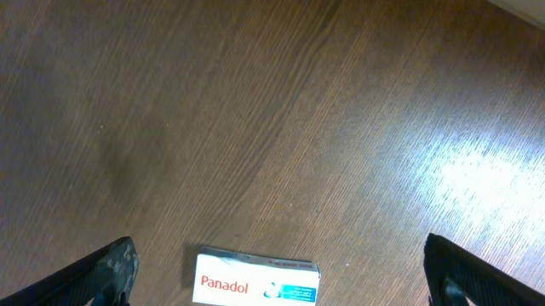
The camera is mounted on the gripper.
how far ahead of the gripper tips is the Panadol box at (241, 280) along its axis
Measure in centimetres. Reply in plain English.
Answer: Counting only the direction the gripper points, the Panadol box at (241, 280) is ahead of the jaw tips by 11.9 centimetres.
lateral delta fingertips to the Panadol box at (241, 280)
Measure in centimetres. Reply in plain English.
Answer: The left-right offset of the Panadol box at (241, 280) with respect to the end effector is 2.9 centimetres to the left.
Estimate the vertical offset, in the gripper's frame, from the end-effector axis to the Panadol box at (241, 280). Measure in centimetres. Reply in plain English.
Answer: The gripper's vertical error to the Panadol box at (241, 280), expressed in its own frame, is 15.3 centimetres down.
